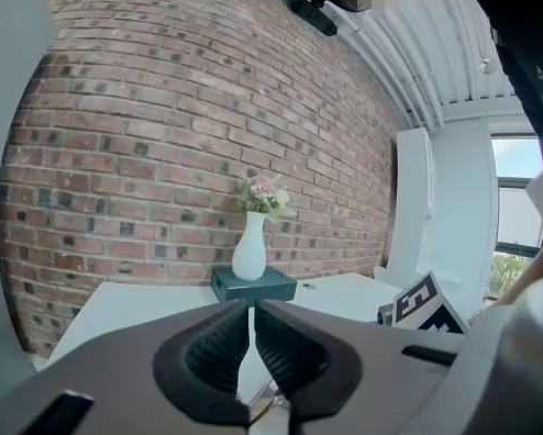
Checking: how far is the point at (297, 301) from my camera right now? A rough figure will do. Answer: I'd estimate 53 centimetres.
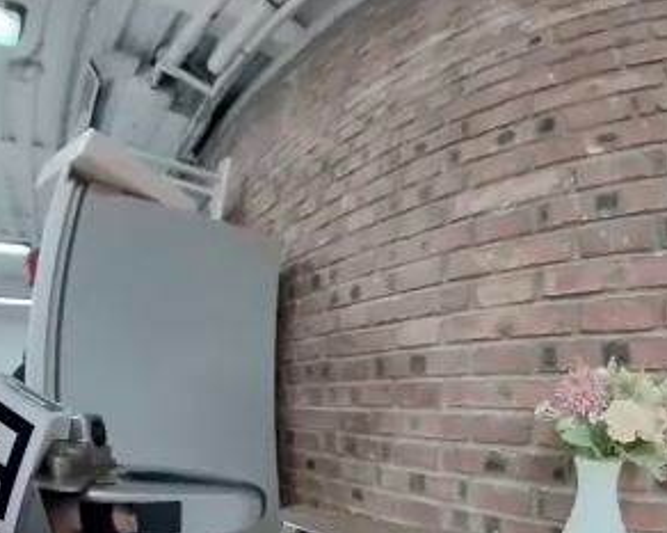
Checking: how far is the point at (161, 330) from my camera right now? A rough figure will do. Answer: I'd estimate 80 centimetres.
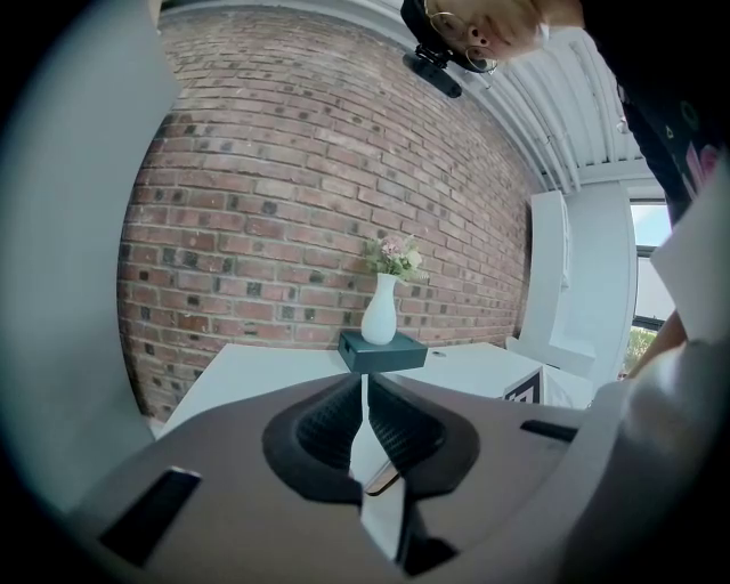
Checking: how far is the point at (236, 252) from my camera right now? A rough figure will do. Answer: I'd estimate 42 centimetres.
